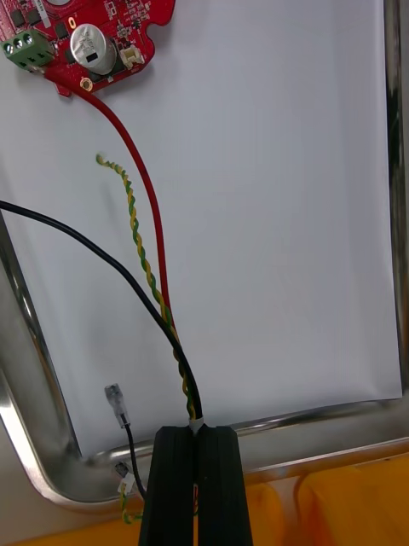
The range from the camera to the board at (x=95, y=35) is 0.137 m.
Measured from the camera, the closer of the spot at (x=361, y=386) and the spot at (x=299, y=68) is the spot at (x=299, y=68).
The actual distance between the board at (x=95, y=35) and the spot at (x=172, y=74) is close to 0.041 m.
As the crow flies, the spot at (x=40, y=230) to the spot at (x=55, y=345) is 0.069 m.
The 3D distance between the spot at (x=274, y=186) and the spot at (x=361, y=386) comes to 0.140 m.
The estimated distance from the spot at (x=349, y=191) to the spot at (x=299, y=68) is 0.068 m.
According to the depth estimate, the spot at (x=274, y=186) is 0.181 m from the camera.
